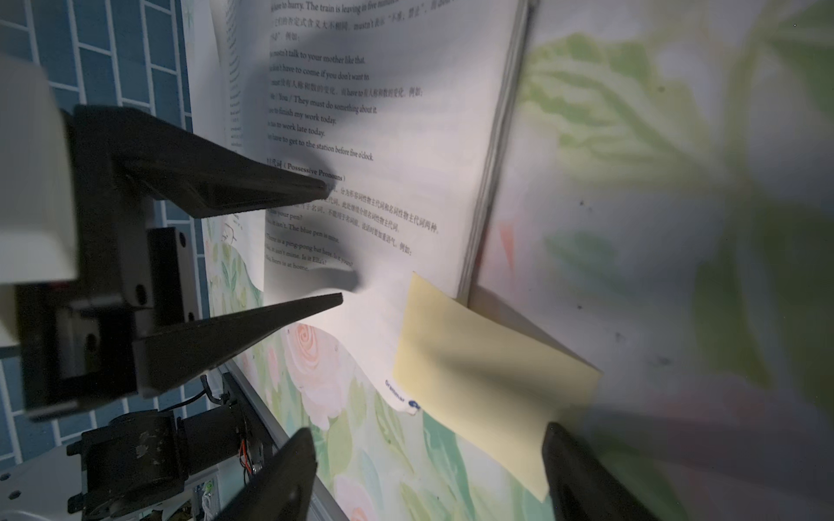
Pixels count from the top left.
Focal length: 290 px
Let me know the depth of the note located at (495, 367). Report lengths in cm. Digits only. 11
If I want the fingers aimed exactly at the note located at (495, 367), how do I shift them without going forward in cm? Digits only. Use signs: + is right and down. (3, -1)
